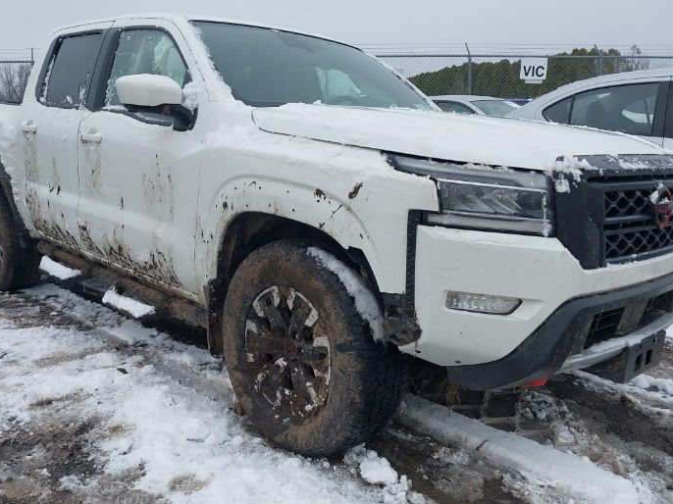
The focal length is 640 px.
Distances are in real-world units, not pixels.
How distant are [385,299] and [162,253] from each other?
4.67ft

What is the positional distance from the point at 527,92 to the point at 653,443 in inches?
587

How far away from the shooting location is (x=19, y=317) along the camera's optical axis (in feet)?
14.8

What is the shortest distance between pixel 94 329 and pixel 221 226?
190cm

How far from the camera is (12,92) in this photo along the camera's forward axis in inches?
508

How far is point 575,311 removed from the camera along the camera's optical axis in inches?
84.8

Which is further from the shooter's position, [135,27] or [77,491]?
[135,27]

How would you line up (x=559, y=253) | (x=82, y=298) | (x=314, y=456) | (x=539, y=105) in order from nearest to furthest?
1. (x=559, y=253)
2. (x=314, y=456)
3. (x=82, y=298)
4. (x=539, y=105)

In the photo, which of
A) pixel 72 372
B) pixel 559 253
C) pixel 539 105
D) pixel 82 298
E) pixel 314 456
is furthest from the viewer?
pixel 539 105

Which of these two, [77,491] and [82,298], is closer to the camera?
[77,491]

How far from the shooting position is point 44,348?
3.88 metres

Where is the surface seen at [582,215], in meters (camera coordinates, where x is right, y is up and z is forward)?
(0.81, 0.12, 2.16)

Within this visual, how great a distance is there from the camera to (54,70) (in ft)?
14.4

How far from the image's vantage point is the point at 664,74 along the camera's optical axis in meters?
5.37

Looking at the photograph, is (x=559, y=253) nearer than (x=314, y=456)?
Yes

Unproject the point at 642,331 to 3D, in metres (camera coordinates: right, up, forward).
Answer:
(1.20, -0.31, 2.57)

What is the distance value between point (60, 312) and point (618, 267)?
3.83m

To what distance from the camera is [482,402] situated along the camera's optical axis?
3.04 m

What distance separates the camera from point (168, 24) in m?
3.41

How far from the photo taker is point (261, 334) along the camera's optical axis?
2753 mm

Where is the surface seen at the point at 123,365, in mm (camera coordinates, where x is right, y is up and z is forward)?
(-1225, -650, 3642)

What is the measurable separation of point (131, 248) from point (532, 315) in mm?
2188

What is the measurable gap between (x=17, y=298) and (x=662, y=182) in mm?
4538
